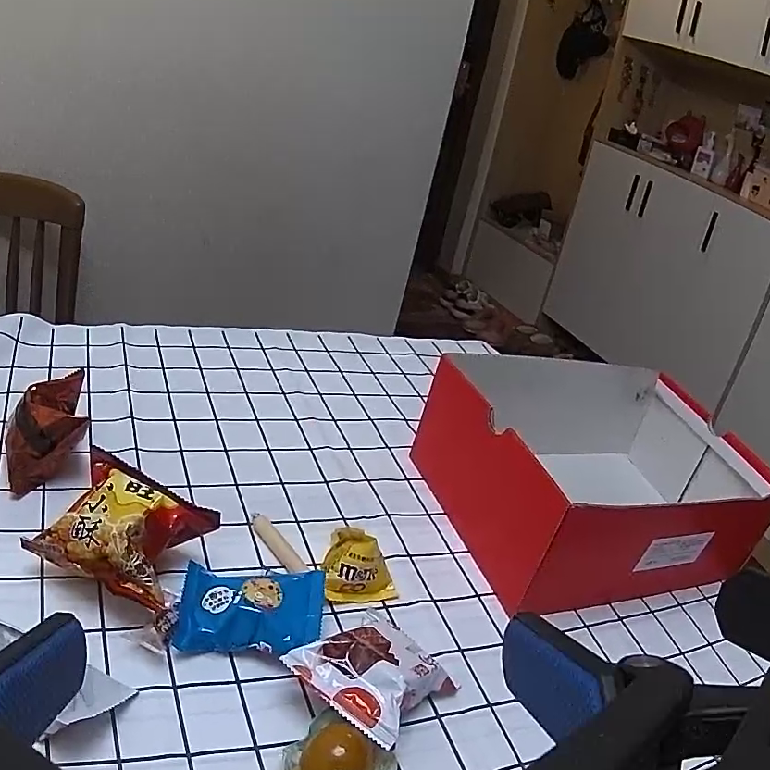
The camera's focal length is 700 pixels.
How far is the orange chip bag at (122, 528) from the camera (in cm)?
44.4
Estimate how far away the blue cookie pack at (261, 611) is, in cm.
43.1
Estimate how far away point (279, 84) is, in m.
1.23
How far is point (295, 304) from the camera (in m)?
1.55
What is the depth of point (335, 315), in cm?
159.3
